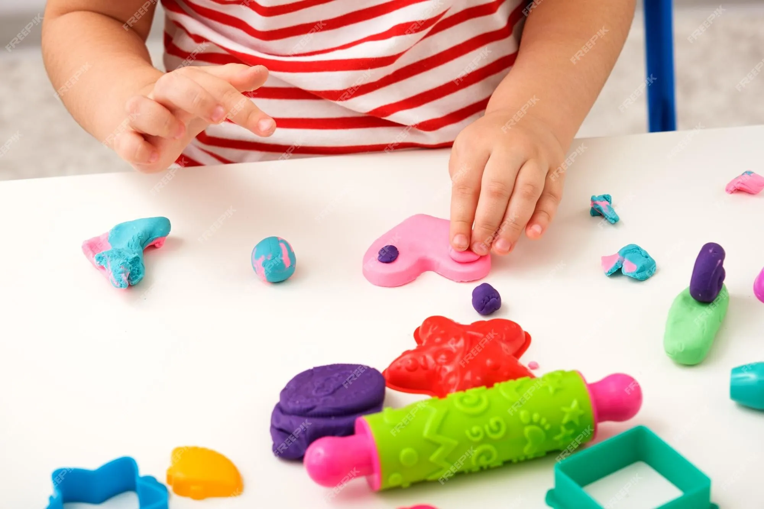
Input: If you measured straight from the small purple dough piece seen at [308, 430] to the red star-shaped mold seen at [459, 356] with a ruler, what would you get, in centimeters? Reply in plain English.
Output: From the small purple dough piece seen at [308, 430] to the red star-shaped mold seen at [459, 356] it is 8 centimeters.
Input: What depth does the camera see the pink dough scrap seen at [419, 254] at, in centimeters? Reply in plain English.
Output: The estimated depth of the pink dough scrap seen at [419, 254] from the camera is 66 centimeters.
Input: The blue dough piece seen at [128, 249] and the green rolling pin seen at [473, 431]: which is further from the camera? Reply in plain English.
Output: Out of the blue dough piece seen at [128, 249] and the green rolling pin seen at [473, 431], the one further from the camera is the blue dough piece.
